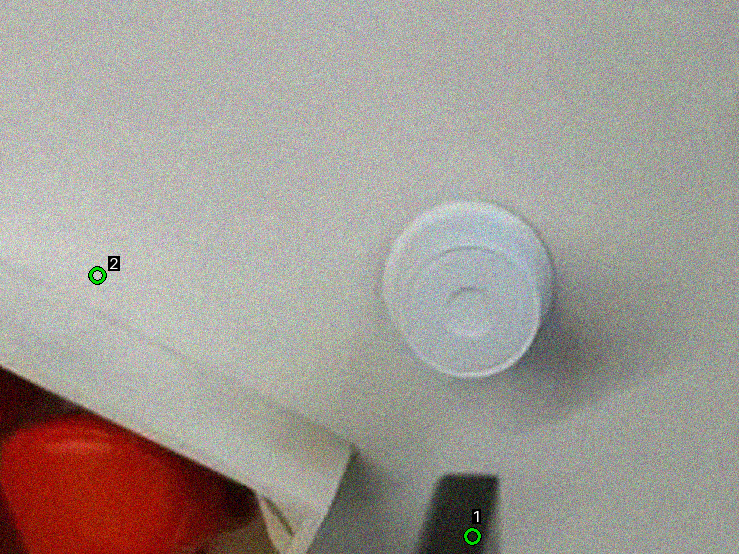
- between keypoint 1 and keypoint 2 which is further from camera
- keypoint 2
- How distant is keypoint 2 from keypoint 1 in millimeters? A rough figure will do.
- 287 mm
